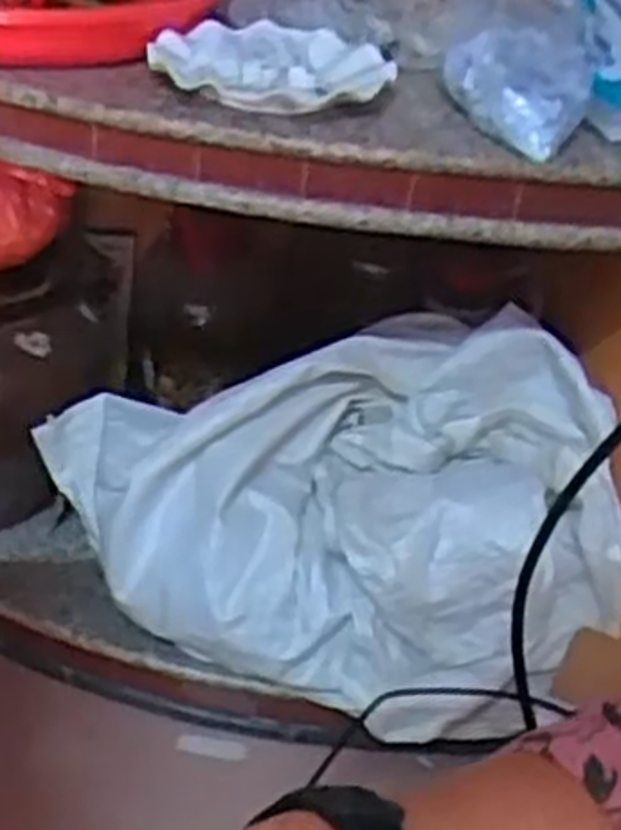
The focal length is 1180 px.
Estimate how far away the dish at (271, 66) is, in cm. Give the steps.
Edge pixels: (148, 44), (393, 82)
Real size ≈ 18.9 cm
Apparent size = sqrt((393 - 148)^2 + (82 - 44)^2) = 248 px
Depth = focal length * real size / apparent size = 1180 * 18.9 / 248 = 89.9 cm
